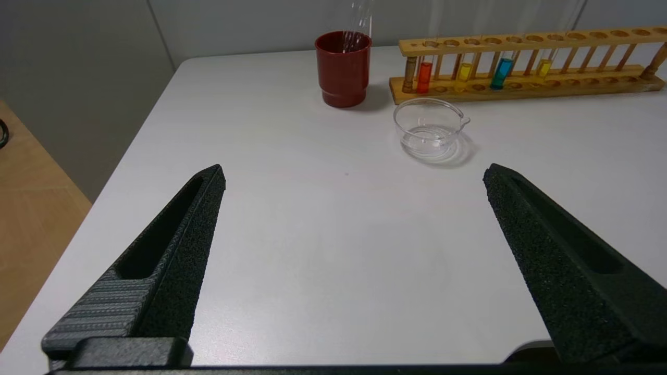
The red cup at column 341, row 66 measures 2.9 inches across.
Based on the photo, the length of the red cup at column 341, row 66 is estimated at 4.4 inches.
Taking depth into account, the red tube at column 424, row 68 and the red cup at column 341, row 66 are 5.0 inches apart.
